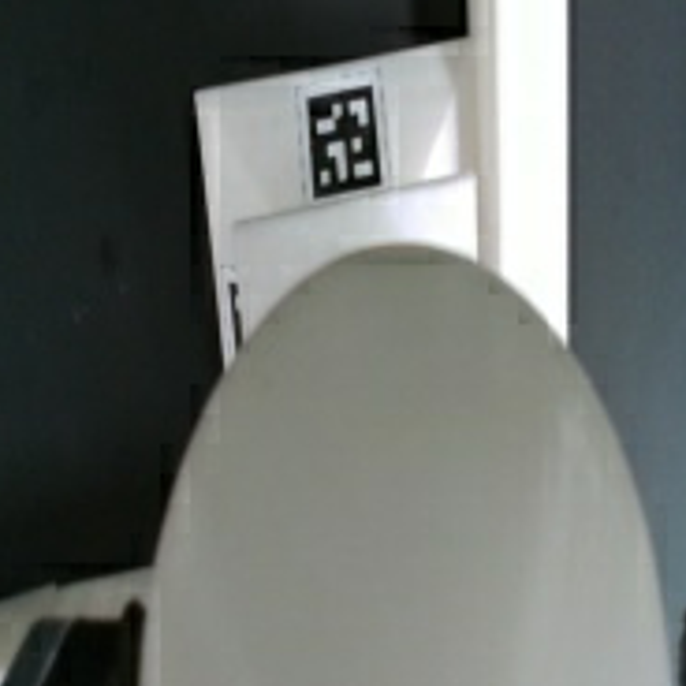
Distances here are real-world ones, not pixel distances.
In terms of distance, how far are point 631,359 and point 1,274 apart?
21.2 centimetres

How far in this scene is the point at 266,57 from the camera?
0.19 metres

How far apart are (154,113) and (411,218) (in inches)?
3.70

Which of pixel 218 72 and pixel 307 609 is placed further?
pixel 218 72

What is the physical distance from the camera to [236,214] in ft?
0.58

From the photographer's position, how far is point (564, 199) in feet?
0.55

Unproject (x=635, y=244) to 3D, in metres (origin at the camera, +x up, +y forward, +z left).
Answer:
(0.019, 0.201, -0.102)

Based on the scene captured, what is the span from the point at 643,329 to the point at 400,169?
0.10 m

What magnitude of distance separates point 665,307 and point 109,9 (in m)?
0.19

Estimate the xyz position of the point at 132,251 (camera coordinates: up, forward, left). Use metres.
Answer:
(0.016, 0.193, 0.067)

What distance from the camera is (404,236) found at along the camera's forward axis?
0.13m

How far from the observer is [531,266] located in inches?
6.64

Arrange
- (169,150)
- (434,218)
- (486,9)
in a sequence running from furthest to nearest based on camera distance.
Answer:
(169,150)
(486,9)
(434,218)

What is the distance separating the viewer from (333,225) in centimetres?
13.3

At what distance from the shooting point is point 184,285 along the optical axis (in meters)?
0.20

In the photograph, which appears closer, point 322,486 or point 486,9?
point 322,486

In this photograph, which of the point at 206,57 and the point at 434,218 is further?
the point at 206,57

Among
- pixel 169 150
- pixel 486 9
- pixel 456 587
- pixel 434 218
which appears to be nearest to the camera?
pixel 456 587

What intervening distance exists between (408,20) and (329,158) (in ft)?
0.13

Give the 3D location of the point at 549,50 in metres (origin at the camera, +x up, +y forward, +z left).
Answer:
(0.045, 0.159, -0.057)

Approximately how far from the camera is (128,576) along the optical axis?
0.20 metres

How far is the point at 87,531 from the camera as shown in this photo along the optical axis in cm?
20.6

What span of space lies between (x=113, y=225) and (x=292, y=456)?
5.91 inches
